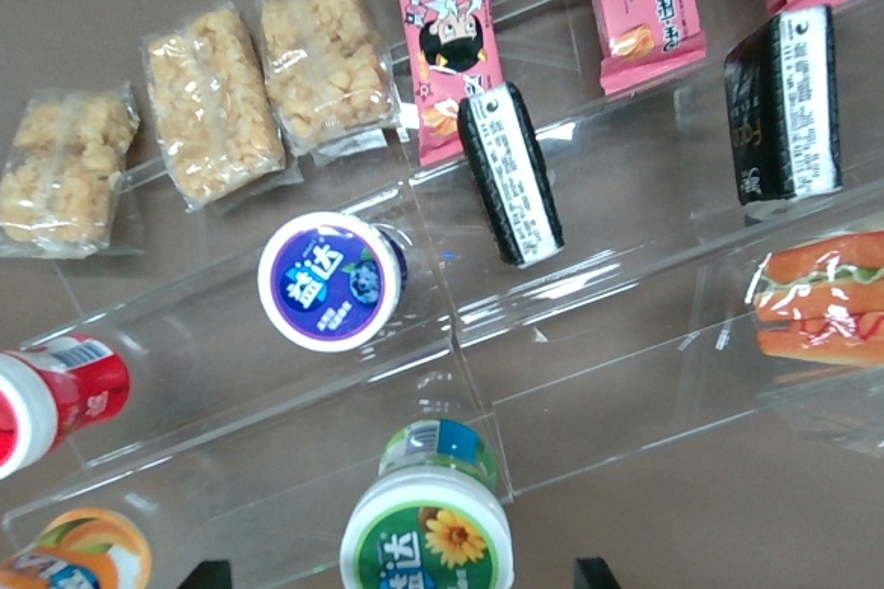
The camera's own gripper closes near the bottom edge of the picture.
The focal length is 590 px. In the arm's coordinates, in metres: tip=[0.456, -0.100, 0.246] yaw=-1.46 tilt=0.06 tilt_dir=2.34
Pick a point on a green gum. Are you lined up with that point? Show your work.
Green gum: pixel (427, 553)
Going straight down, the gripper lands at: (418, 524)
Gap right in the picture ~ 0.003 m
Gap up in the picture ~ -0.009 m
Picture right, in the arm's axes = (cos(yaw), sin(yaw)) = (cos(-1.46), sin(-1.46)) = (0.111, -0.994)
Picture up, in the arm's axes = (-sin(yaw), cos(yaw)) = (0.994, 0.111)
Move = gap right * picture right + gap up * picture up = 0.003 * (0.111, -0.994) + (-0.009) * (0.994, 0.111) = (-0.009, -0.004) m
Goal = tip + move = (0.456, -0.100) + (-0.009, -0.004) = (0.447, -0.104) m
Length of the move = sqrt((-0.009)**2 + (-0.004)**2) = 0.010 m
Lined up (within 0.02 m)? 0.010 < 0.02, so yes
